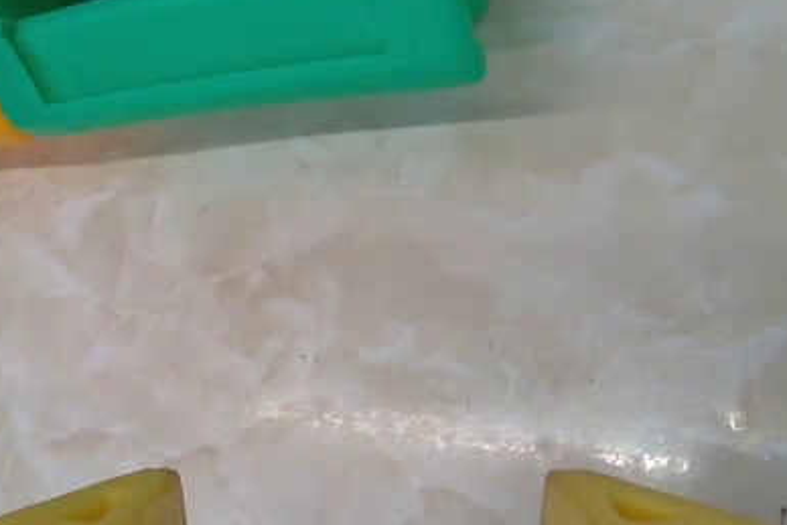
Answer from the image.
Does the green bin @ <238, 39> show up to the right of the hand in the frame? Return a boolean.

False

Does a forward translation of 20 centimetres leave the gripper's fingertips short of the point level with the green bin @ <238, 39>? Return a boolean.

False

Which vertical direction in the image should the gripper move in to avoid contact with the green bin @ <238, 39>?

down

